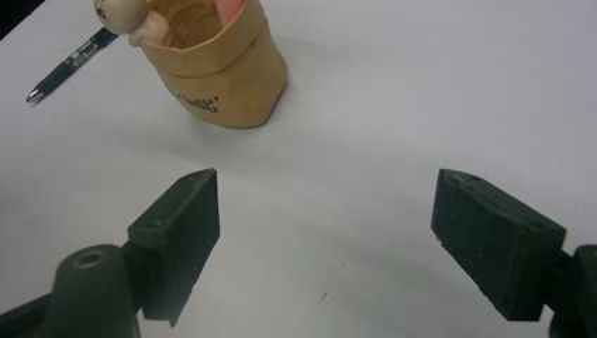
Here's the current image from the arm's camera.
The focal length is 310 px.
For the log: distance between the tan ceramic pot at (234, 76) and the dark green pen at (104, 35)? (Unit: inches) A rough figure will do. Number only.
10

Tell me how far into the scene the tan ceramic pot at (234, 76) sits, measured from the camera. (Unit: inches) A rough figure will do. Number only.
7

